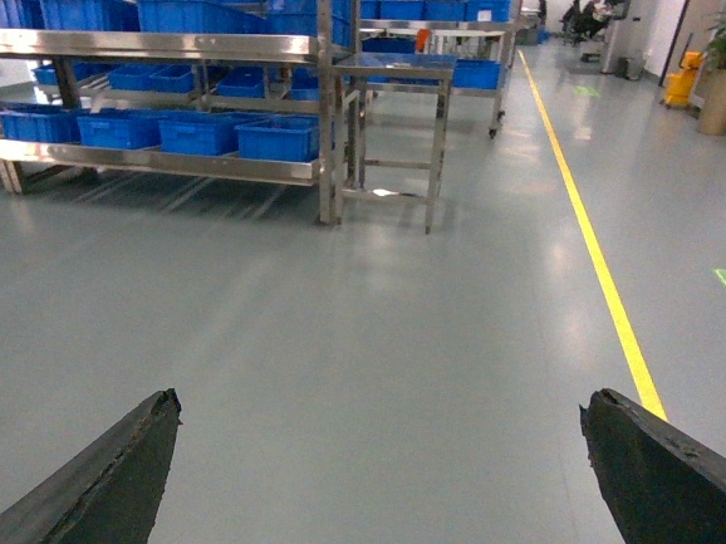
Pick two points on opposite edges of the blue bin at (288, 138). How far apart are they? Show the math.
Actual size ~ 38.8 cm
Edges: (239, 138), (319, 138)
Size in the image = 319 - 239 = 80 px
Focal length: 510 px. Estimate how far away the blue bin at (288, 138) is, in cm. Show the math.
Depth = focal length * actual size / size in the image = 510 * 38.8 / 80 = 247.3 cm
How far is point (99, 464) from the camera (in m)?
0.08
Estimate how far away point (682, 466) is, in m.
0.07
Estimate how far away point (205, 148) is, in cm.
250.6
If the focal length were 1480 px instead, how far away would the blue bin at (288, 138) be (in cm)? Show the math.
Depth = focal length * actual size / size in the image = 1480 * 38.8 / 80 = 717.8 cm
